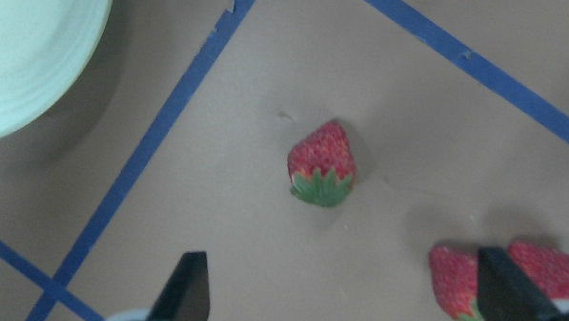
<question>Quick one: lateral offset from the jaws to the strawberry at (320, 161)?</question>
<answer>left: 6 millimetres</answer>
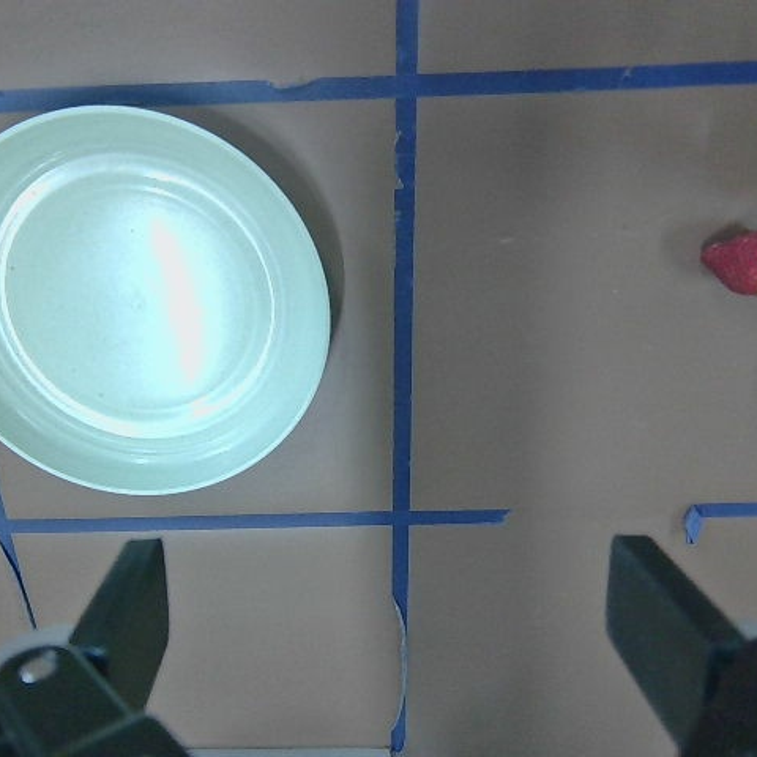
<question>Quick one: lateral offset from the jaws to the strawberry at (746, 261)?</question>
<answer>right: 175 millimetres</answer>
